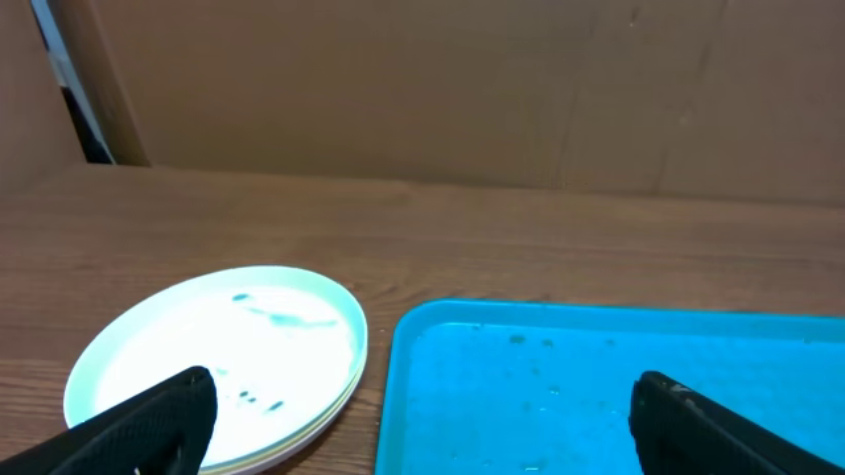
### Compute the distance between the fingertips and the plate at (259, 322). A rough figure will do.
0.27m

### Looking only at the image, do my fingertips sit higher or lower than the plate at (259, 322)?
lower

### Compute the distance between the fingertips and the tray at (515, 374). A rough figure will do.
0.23m

